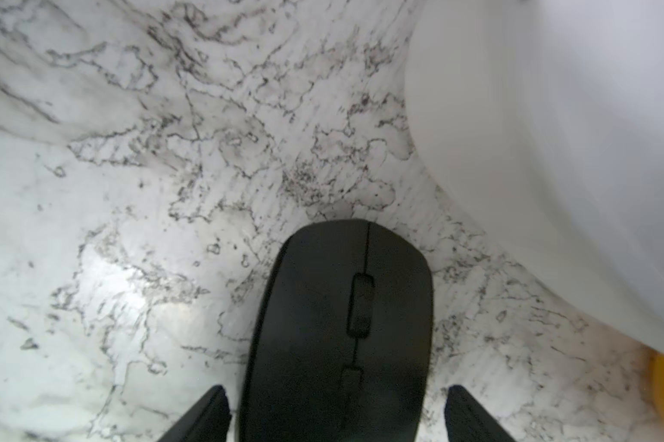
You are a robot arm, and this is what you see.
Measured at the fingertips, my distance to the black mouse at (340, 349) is 2.1 centimetres.
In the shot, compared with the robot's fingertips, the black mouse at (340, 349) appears higher.
